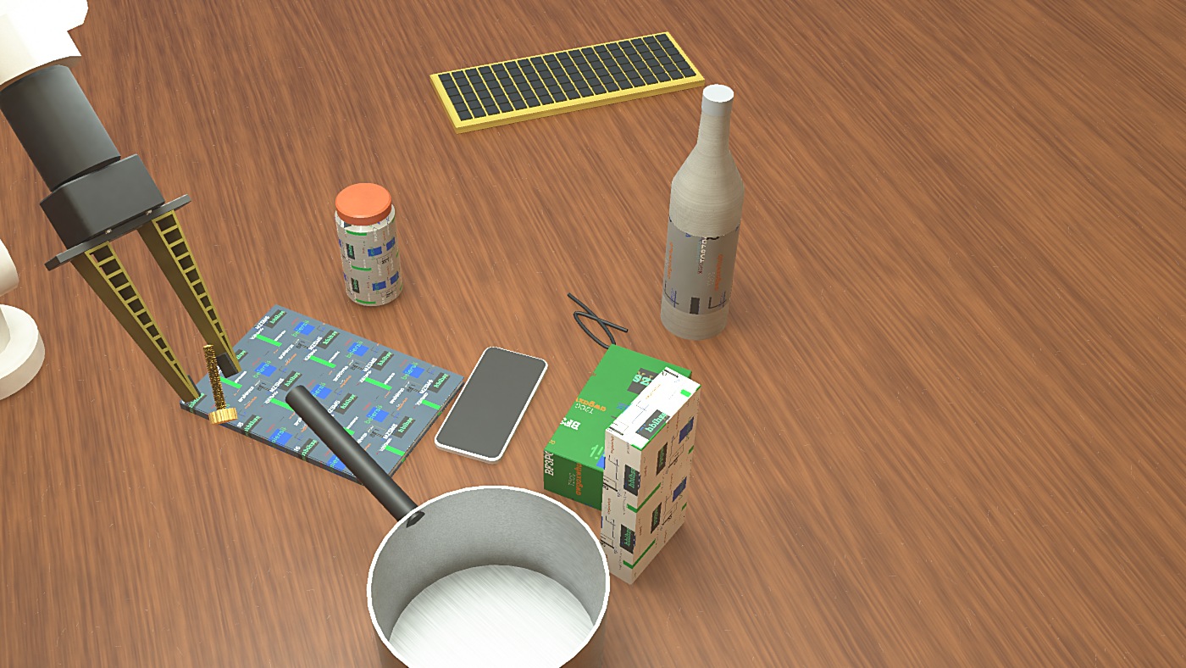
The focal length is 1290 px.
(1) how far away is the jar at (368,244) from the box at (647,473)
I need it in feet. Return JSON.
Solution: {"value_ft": 1.5}
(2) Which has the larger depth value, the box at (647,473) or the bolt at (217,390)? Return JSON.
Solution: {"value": "box"}
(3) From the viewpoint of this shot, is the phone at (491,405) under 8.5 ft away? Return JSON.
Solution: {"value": true}
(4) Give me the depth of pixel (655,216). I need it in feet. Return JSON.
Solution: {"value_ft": 5.2}
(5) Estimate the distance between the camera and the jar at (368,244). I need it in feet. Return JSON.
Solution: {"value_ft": 4.6}
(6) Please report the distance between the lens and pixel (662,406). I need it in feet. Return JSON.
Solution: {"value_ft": 3.6}
